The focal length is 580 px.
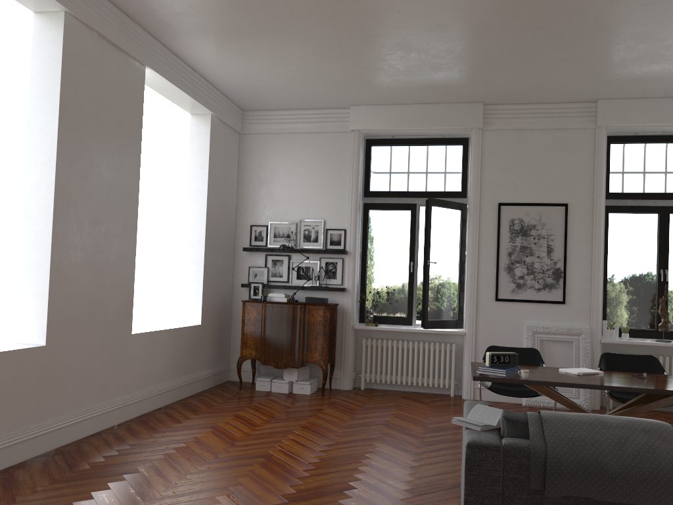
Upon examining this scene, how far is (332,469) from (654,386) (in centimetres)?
270

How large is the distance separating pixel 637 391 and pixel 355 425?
274 cm

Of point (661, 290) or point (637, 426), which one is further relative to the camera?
point (661, 290)

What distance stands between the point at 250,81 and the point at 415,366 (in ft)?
14.4

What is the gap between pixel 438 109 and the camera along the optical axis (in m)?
7.93

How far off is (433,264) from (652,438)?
4848mm

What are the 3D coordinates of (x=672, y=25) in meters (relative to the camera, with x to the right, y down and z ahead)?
(3.11, -2.22, 5.40)

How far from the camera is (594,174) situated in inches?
300

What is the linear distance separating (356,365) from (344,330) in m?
0.68

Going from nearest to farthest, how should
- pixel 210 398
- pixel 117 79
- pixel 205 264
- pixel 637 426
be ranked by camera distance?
1. pixel 637 426
2. pixel 117 79
3. pixel 210 398
4. pixel 205 264

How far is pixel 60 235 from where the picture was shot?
4.89 metres

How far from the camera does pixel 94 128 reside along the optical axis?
5284 mm

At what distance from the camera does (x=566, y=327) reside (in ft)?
24.8

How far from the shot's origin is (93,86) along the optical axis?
5253mm

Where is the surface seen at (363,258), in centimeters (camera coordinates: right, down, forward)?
(39, -9, 847)

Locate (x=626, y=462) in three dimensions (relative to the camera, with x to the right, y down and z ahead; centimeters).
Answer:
(150, 102, 301)

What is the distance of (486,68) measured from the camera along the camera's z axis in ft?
21.8

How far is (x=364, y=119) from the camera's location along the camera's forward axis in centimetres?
815

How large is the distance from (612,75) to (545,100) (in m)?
1.05

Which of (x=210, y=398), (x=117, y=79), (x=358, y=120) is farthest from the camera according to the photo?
(x=358, y=120)

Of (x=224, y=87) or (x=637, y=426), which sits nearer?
(x=637, y=426)

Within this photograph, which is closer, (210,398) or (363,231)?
(210,398)

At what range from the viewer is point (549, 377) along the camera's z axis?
16.4 ft
